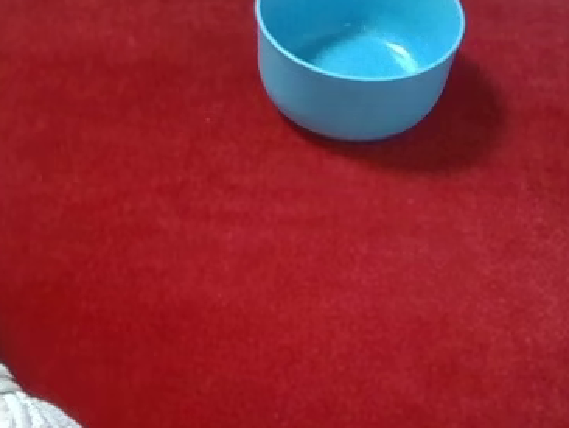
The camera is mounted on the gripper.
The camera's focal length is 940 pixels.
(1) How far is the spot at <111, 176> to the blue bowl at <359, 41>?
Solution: Roughly 17.9 centimetres in a straight line.
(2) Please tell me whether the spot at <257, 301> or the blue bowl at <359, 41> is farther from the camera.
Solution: the blue bowl at <359, 41>
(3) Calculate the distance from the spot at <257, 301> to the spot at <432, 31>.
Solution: The distance is about 19.7 centimetres.
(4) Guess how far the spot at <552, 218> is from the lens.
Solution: The camera is 50.1 centimetres from the spot at <552, 218>.
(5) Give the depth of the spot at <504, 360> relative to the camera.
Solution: Its depth is about 44.4 centimetres.
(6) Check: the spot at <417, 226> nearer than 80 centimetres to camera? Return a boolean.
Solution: true
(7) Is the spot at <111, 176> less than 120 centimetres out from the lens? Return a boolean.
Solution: true
